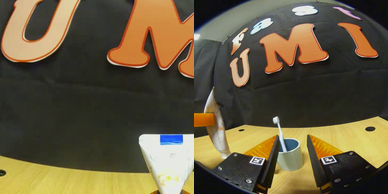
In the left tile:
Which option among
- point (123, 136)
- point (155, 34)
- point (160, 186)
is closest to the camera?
point (160, 186)

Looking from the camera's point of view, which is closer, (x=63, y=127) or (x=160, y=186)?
(x=160, y=186)

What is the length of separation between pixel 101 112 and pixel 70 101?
0.111 m

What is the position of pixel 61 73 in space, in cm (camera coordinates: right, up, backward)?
(-11.9, 8.3, -53.0)

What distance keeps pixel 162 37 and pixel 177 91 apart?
20.4 centimetres

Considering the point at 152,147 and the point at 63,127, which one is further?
the point at 63,127

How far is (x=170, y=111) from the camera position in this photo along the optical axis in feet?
1.670

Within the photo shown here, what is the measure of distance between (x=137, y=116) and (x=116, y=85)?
0.133m

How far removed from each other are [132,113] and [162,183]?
44.0 cm

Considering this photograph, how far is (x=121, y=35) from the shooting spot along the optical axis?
1.579 feet

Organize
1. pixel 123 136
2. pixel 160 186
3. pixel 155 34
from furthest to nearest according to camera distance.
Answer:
1. pixel 123 136
2. pixel 155 34
3. pixel 160 186

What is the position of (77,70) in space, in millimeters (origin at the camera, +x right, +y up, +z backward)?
(-66, 91, -521)

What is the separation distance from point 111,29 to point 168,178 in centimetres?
49.0

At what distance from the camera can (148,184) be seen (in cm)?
49.6

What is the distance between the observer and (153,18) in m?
0.455

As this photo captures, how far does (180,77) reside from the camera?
18.95 inches

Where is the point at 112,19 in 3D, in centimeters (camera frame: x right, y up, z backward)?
(2.2, 27.0, -47.7)

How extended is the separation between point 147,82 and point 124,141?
23.6 cm

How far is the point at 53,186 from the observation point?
0.486 meters

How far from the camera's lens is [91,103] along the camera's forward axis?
53.7 cm

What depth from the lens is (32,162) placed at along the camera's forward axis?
2.056 feet

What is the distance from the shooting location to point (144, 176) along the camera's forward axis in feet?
1.840

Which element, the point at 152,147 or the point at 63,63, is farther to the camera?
the point at 63,63
